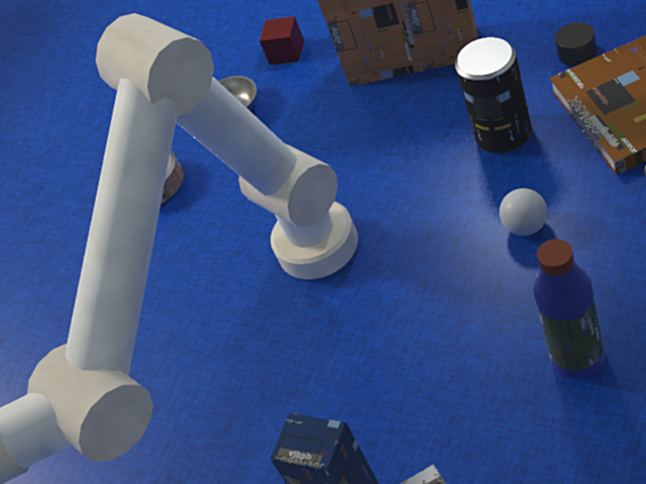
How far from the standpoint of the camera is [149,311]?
125.4 centimetres

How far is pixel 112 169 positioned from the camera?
36.67 inches

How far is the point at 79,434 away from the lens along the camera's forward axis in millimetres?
868

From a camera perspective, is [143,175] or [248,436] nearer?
[143,175]

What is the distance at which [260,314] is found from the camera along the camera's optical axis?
3.943 feet

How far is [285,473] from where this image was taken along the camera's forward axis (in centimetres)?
85.5

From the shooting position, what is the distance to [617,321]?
1061mm

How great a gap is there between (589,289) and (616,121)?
313 millimetres

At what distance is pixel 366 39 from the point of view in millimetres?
1346

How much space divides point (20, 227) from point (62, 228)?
64mm

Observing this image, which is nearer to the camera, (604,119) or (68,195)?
(604,119)

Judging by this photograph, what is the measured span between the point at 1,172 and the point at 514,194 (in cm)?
73.1

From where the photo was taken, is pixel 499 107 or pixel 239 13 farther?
pixel 239 13

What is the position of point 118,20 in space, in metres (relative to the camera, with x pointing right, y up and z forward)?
(-0.180, 0.195, 0.974)

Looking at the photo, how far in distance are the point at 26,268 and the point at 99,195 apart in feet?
1.532

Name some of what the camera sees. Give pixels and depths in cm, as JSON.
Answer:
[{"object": "can", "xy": [494, 95], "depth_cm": 117.9}, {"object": "block", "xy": [282, 40], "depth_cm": 144.4}, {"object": "cylinder", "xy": [575, 43], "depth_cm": 128.9}]

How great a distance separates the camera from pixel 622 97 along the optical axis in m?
1.222

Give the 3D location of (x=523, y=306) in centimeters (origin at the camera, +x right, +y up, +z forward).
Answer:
(20.2, -6.5, 110.5)
